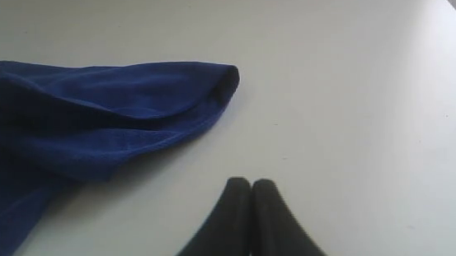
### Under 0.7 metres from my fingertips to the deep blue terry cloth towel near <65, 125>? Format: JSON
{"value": true}

